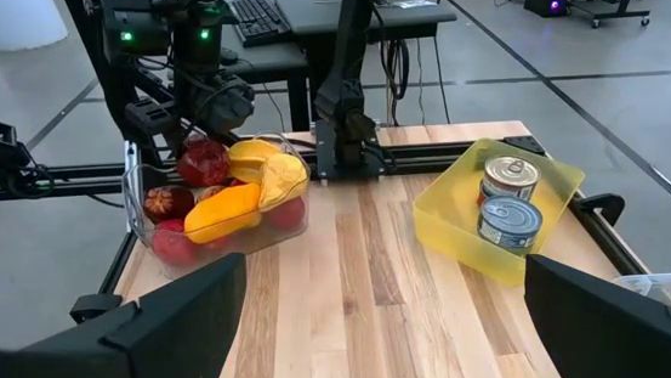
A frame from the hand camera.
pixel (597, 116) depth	268 cm.
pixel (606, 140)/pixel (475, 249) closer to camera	Pixel (475, 249).
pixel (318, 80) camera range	111 cm.
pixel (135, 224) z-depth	62 cm.
